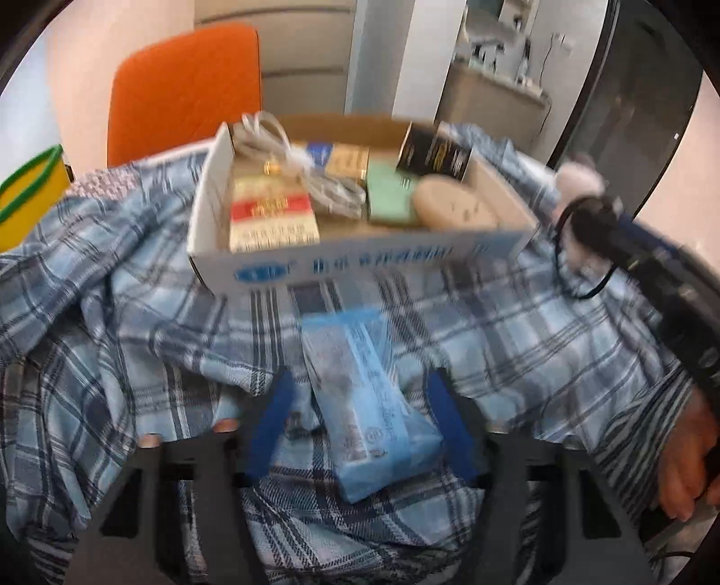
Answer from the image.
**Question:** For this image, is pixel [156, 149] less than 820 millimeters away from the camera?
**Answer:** yes

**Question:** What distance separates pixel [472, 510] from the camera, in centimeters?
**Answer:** 10.1 centimeters

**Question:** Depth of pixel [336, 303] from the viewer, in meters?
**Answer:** 0.163 meters

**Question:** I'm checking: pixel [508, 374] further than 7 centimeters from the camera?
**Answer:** yes

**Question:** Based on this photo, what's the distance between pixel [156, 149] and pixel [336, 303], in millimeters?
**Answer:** 552 millimeters

